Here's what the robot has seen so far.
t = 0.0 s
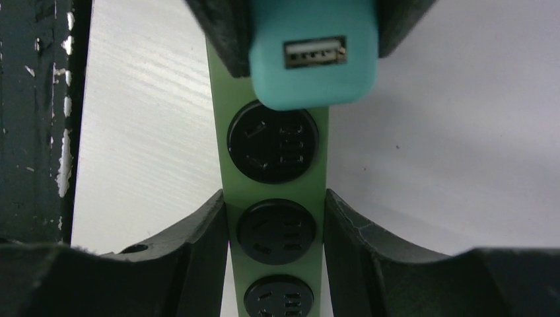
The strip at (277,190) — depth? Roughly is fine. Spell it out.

One hundred twenty-one millimetres

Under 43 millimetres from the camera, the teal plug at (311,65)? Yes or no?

No

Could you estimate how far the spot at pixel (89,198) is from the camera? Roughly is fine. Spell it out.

One hundred eighty-two millimetres

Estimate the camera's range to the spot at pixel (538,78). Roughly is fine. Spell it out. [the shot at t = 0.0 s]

One hundred thirty-three millimetres

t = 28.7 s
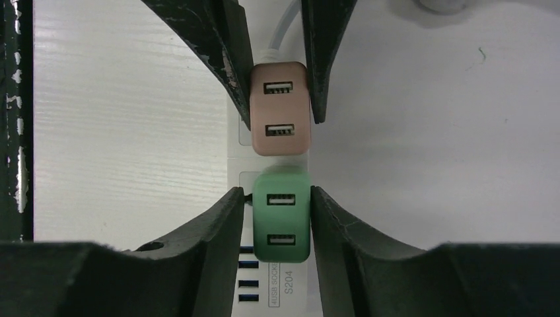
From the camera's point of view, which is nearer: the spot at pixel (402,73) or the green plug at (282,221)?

The green plug at (282,221)

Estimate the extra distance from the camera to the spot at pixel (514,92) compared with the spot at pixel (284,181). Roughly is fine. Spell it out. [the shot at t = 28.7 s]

Seventy-two millimetres

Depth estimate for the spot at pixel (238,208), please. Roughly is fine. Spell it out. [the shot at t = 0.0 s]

One hundred twenty-five millimetres

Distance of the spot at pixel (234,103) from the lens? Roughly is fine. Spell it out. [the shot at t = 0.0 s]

One hundred six millimetres

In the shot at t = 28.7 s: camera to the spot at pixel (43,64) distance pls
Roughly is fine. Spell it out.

One hundred ninety-five millimetres

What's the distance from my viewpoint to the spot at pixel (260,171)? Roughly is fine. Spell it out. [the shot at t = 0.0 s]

One hundred thirteen millimetres

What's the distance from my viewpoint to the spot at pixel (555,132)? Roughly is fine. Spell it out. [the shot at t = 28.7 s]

One hundred ninety-nine millimetres

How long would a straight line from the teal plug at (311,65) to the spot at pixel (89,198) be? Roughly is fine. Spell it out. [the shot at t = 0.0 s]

One hundred eighty-five millimetres

